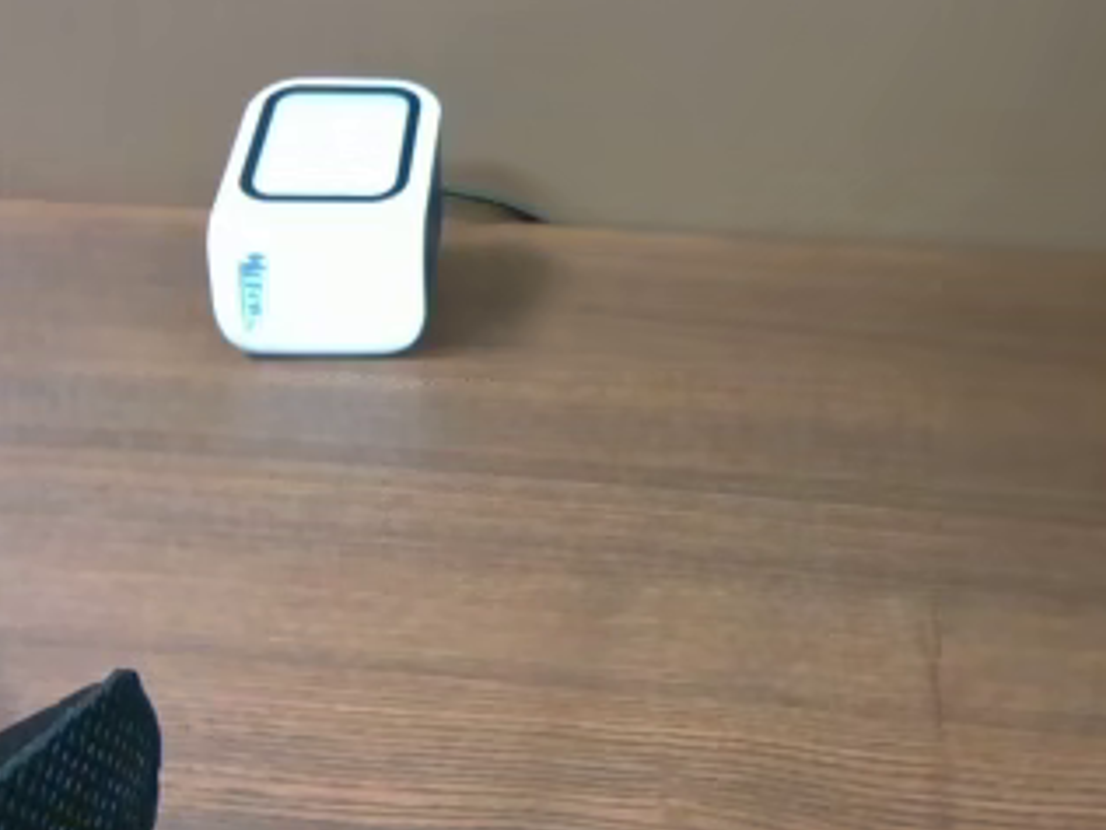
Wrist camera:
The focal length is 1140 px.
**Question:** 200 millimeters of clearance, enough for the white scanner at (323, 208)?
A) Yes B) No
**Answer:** A

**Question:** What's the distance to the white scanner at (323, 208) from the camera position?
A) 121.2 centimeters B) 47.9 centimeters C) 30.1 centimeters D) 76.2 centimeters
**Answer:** B

